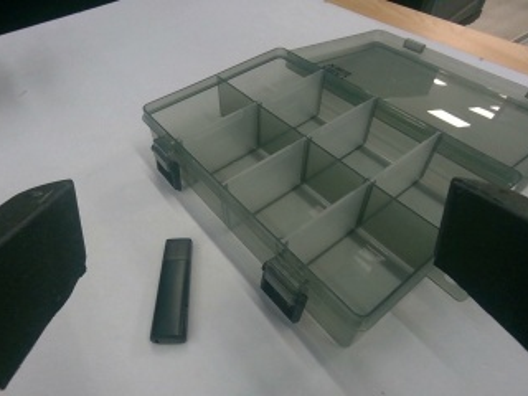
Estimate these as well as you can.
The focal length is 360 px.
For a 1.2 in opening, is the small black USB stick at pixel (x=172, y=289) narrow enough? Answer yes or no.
yes
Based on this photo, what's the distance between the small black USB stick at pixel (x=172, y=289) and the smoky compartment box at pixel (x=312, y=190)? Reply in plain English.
The actual distance between the small black USB stick at pixel (x=172, y=289) and the smoky compartment box at pixel (x=312, y=190) is close to 4.5 in.
